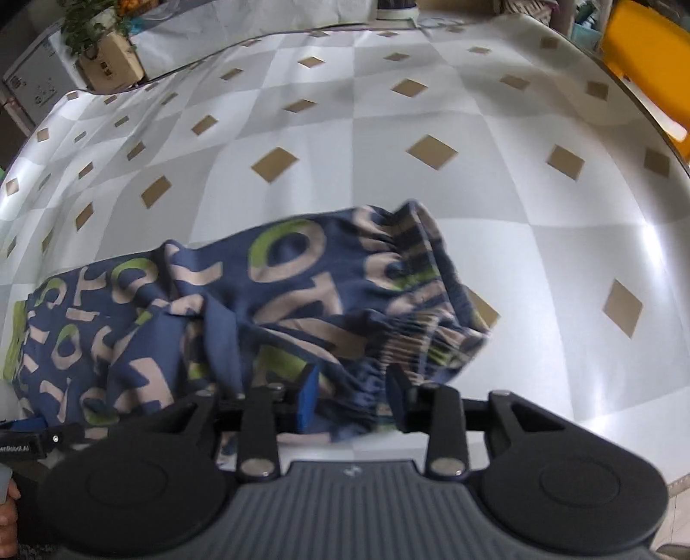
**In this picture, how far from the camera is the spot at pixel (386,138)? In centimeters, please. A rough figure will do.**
33 centimeters

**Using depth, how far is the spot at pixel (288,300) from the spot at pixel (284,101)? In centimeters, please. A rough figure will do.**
40 centimeters

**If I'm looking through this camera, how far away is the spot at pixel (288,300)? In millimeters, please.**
251 millimeters

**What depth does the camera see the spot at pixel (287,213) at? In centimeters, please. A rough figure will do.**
30 centimeters

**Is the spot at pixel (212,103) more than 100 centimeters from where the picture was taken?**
no

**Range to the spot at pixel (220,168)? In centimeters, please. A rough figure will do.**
35 centimeters

